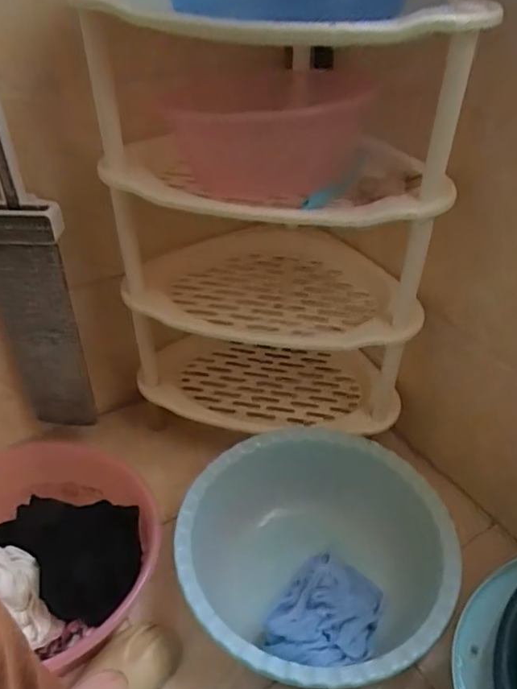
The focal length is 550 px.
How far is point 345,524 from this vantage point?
83.3cm

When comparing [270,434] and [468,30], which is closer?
[468,30]

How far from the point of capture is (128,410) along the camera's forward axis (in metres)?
1.069

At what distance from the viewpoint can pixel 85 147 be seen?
74.1cm

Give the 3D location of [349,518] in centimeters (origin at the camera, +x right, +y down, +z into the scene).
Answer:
(14.0, 27.0, 83.4)

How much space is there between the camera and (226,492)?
832mm

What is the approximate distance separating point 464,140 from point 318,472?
520 millimetres

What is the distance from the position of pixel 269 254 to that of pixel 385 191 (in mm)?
352

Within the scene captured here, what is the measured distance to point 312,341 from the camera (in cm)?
79.9

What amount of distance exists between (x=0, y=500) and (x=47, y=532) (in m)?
0.141

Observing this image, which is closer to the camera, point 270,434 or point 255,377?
point 270,434

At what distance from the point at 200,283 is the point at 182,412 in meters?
0.223

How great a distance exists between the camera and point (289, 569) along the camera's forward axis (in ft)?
2.675

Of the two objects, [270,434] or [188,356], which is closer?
[270,434]

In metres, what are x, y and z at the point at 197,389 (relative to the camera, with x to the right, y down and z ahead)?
(-0.112, 0.083, 1.012)

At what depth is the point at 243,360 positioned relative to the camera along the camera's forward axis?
109.0cm

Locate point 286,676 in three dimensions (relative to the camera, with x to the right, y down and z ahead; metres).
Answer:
(0.031, 0.369, 0.592)

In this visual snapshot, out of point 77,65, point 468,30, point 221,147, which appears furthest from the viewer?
point 221,147

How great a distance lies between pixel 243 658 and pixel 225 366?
569 mm

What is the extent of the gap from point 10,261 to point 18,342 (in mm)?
142

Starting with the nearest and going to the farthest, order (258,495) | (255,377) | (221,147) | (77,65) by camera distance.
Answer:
(77,65) < (221,147) < (258,495) < (255,377)

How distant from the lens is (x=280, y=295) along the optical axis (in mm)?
919

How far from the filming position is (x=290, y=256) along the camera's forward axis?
40.53 inches
